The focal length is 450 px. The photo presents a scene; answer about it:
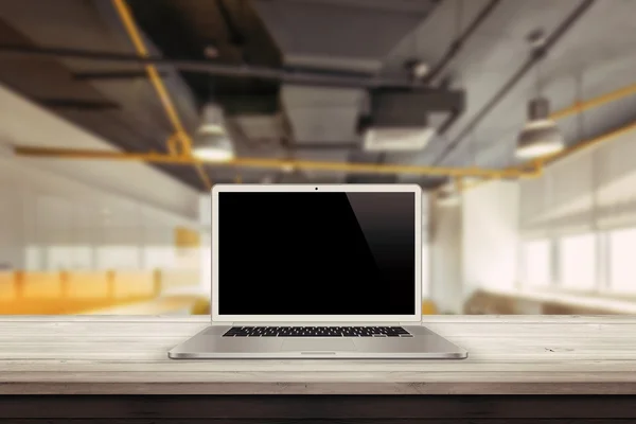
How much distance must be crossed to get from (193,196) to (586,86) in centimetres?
576

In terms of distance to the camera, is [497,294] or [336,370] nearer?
[336,370]

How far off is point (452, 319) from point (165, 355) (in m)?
0.73

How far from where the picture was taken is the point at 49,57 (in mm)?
3732

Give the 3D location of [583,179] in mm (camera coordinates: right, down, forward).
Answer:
(3335, -406, 5707)

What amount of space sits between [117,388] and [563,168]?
263 inches

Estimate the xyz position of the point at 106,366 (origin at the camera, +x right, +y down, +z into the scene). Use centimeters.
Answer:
(-34, 25, 73)

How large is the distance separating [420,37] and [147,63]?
1.95 m

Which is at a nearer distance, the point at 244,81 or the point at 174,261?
the point at 244,81

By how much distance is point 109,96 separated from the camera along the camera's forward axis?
4.36 metres

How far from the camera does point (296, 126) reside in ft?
12.6

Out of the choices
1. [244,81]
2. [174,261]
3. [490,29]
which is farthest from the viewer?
[174,261]

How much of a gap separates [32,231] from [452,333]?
4721 mm

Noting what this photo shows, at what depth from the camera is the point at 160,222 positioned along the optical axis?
22.2ft

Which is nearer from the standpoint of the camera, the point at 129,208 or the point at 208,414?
the point at 208,414

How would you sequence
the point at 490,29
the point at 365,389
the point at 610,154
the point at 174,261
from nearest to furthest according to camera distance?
1. the point at 365,389
2. the point at 490,29
3. the point at 610,154
4. the point at 174,261

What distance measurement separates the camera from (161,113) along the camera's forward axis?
4758 mm

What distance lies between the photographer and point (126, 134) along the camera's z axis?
544 centimetres

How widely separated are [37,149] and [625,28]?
17.2ft

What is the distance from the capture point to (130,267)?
593 cm

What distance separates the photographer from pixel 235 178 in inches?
270

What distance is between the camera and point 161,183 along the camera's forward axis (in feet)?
22.9

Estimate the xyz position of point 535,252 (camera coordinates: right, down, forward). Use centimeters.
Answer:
(344, 64, 718)
